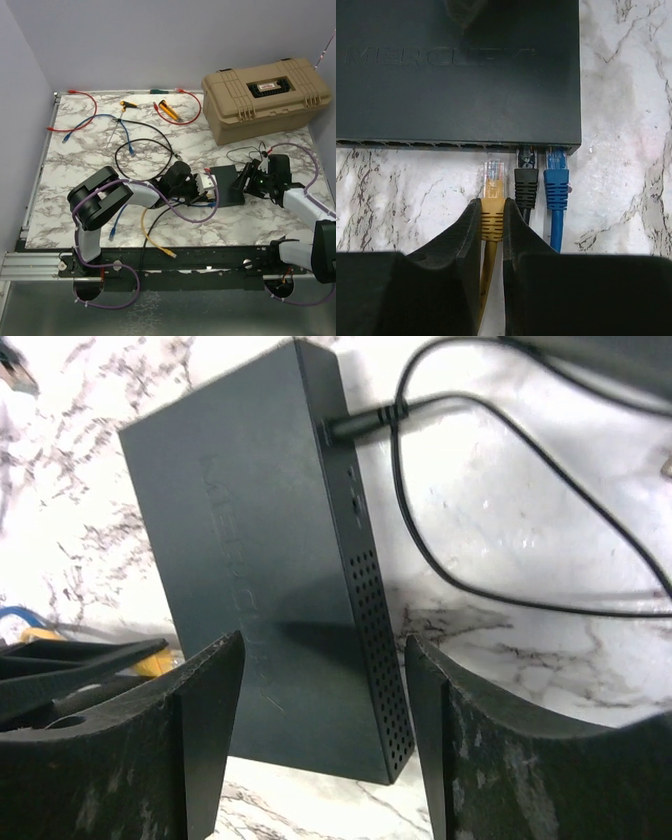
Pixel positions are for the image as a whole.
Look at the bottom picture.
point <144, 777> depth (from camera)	75 mm
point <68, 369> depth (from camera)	222 mm
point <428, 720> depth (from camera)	110 mm
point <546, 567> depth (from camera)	130 mm
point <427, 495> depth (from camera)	143 mm
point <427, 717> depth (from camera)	113 mm
